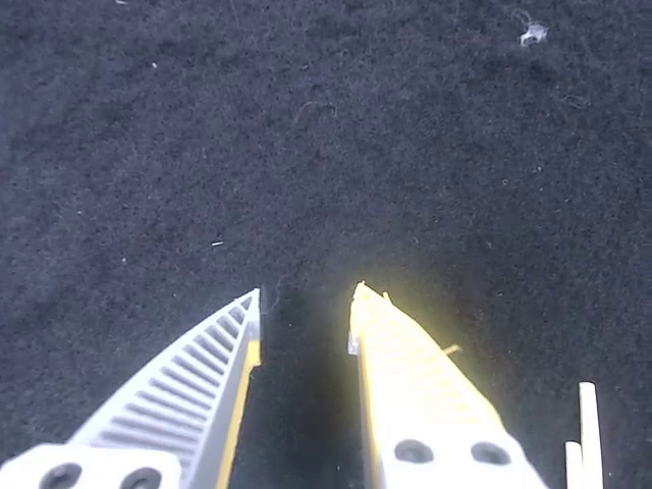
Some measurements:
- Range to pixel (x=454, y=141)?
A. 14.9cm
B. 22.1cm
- A
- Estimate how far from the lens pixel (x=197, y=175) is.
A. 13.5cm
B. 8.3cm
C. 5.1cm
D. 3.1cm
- A
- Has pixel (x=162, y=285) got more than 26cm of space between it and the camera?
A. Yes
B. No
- B
